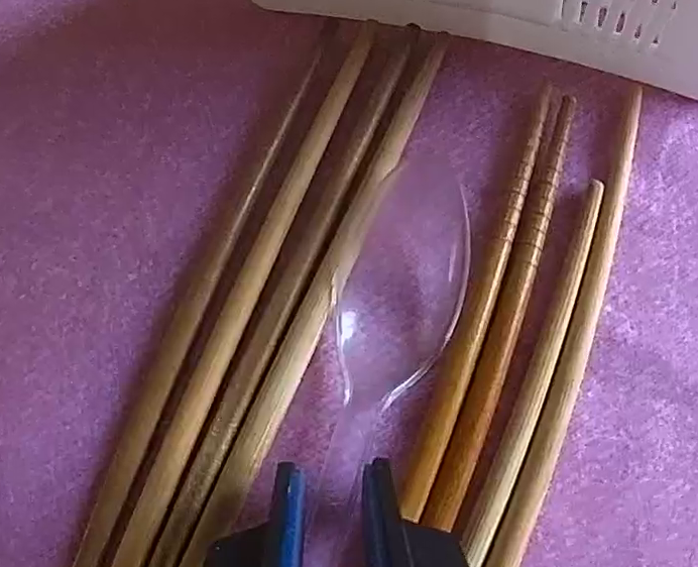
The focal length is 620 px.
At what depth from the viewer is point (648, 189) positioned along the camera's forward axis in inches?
5.32

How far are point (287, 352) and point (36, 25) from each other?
13.9 cm

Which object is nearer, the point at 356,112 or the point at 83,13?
the point at 356,112

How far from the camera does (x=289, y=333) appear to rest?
0.455 ft

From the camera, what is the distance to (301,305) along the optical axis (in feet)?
0.464

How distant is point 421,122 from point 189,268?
0.066m

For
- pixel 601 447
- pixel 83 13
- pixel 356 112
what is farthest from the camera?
pixel 83 13

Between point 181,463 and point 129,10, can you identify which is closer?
point 181,463

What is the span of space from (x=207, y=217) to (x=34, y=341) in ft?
0.192

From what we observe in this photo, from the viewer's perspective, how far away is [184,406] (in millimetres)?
138

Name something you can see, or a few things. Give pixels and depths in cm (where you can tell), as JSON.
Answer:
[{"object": "chopsticks", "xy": [242, 297], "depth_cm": 14.1}, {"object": "clear spoon", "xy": [398, 315]}]

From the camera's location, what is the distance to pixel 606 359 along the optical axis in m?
0.130

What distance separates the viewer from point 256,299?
5.59 inches

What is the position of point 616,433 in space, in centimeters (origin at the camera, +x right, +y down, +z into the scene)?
(6.0, 3.2, 12.6)

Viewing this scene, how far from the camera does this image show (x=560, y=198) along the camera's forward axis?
5.42 inches

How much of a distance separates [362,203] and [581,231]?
50 mm

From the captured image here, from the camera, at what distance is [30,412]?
0.148 m

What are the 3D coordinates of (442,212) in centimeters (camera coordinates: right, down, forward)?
(2.1, -1.6, 14.1)
